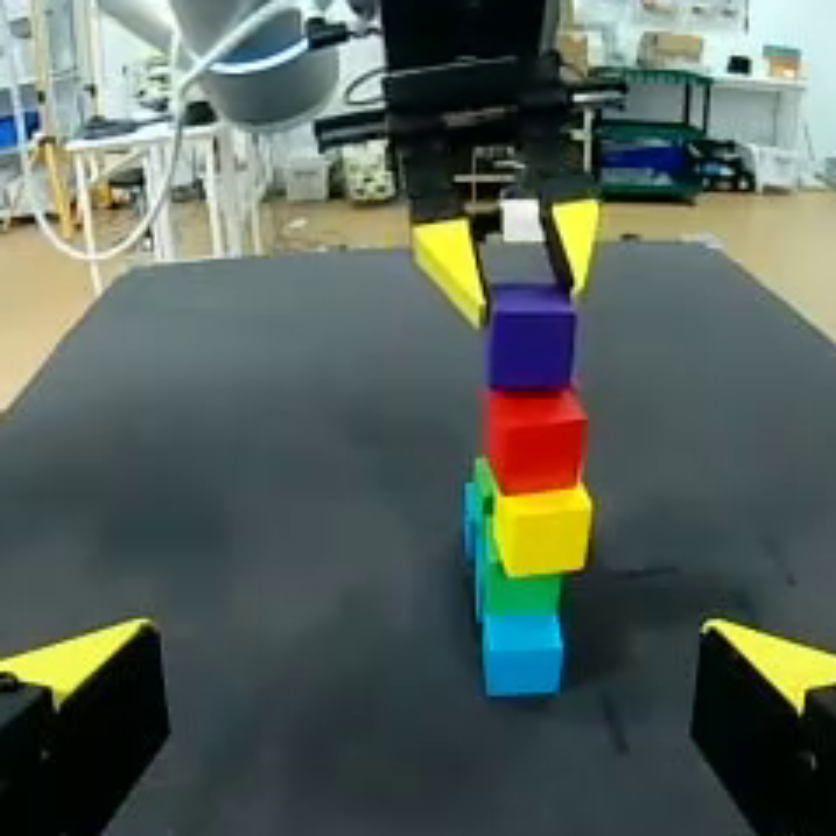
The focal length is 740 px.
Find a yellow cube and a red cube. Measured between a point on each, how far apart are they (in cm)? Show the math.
Yellow cube: at (540, 522), depth: about 26.2 cm
Red cube: at (540, 431), depth: about 25.6 cm
Offset in the image plane: about 3.3 cm
Depth offset = 26.2 - 25.6 = 0.6 cm
Straight-line distance = sqrt(offset in the image plane^2 + depth offset^2) = sqrt(3.3^2 + 0.6^2) = 3.4 cm
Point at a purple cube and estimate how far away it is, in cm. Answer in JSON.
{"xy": [529, 313], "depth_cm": 25.3}
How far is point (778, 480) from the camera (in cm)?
41.7
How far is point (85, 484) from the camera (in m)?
0.416
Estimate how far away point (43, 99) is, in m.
3.455
